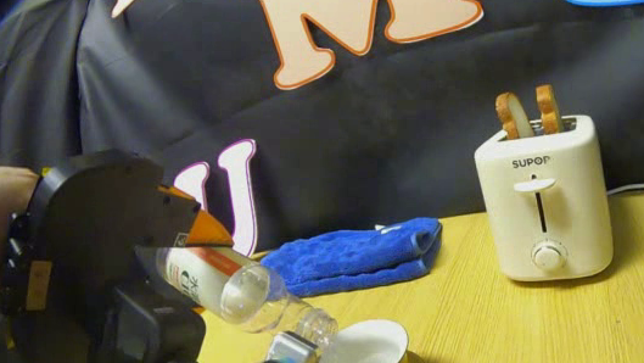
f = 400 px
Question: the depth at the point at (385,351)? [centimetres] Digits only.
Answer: 27.3

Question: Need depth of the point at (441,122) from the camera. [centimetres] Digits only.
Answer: 63.3

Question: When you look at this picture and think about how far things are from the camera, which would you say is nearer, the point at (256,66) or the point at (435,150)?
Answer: point at (435,150)

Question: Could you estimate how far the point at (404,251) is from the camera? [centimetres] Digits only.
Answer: 49.9

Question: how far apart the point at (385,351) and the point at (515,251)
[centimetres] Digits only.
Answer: 18.6

